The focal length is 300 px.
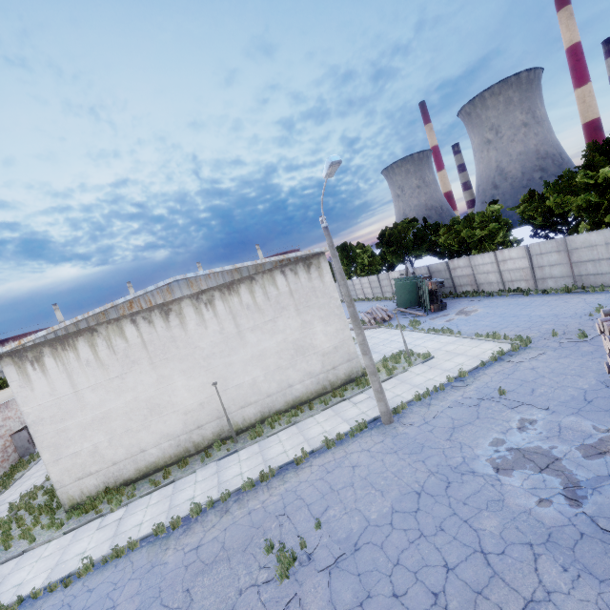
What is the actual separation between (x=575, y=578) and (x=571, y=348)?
11217 mm

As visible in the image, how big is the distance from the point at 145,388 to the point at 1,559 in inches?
320

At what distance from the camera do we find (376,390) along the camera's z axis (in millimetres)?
12602

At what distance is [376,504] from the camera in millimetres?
8906

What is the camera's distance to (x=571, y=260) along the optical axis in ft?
69.9

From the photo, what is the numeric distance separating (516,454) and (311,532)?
641 cm

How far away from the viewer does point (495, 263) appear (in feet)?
87.9

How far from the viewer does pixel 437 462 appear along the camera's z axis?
9719 millimetres

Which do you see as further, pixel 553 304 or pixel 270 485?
pixel 553 304

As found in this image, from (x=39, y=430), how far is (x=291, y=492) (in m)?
12.2

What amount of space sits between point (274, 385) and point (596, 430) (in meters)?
13.1

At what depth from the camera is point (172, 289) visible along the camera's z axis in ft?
51.2

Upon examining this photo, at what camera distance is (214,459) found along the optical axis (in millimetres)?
14414

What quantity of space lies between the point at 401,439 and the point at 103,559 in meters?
11.0

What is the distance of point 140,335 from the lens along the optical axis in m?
15.2

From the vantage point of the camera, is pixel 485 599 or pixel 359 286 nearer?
pixel 485 599

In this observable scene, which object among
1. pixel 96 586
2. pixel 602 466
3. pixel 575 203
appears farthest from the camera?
pixel 575 203

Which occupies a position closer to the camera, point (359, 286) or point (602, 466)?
point (602, 466)

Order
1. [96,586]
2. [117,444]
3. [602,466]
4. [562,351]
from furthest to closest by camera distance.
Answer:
1. [117,444]
2. [562,351]
3. [96,586]
4. [602,466]

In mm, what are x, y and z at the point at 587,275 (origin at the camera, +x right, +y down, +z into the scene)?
(19183, -1973, 20703)

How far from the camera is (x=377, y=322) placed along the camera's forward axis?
3009 cm

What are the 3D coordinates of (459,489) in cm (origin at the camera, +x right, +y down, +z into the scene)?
(430, 512, 847)

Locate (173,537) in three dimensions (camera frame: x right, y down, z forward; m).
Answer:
(-4.47, 7.91, 10.40)
